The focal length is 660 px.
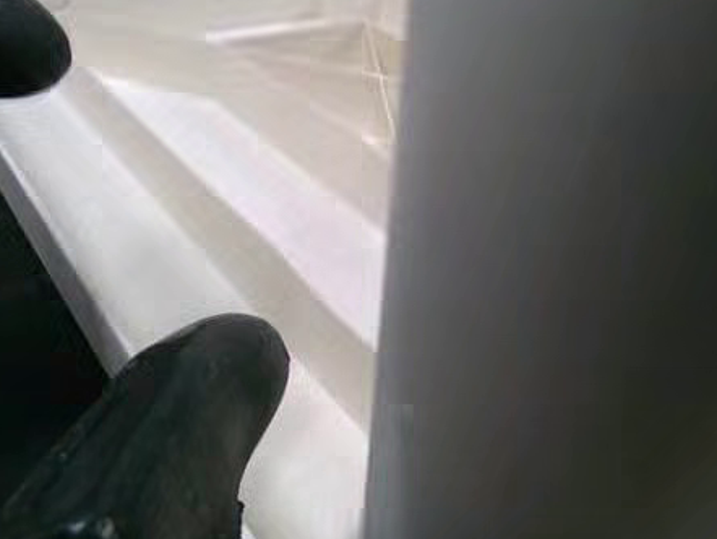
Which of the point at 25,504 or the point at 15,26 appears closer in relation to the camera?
the point at 25,504

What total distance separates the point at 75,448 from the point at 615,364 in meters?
0.06

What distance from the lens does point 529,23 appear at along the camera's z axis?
0.202 feet

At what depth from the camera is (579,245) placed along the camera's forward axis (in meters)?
0.07

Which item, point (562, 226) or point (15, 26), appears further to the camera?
point (15, 26)

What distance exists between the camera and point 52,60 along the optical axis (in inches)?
4.58

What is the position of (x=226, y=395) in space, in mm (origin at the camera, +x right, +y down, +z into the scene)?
(-16, 15, 82)

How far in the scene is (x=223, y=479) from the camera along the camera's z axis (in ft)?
0.24

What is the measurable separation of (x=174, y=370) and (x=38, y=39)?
2.69 inches

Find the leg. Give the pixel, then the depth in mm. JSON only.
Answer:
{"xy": [657, 276], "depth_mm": 72}

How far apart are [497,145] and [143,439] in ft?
0.15

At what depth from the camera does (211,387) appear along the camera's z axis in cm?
8.0

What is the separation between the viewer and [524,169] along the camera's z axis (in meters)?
0.07

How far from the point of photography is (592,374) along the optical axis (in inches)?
3.06

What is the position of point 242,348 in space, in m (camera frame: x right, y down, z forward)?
(-0.016, 0.011, 0.094)

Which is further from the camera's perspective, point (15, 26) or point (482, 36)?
point (15, 26)

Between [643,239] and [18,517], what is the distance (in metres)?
0.07

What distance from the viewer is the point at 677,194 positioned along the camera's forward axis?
0.223 ft
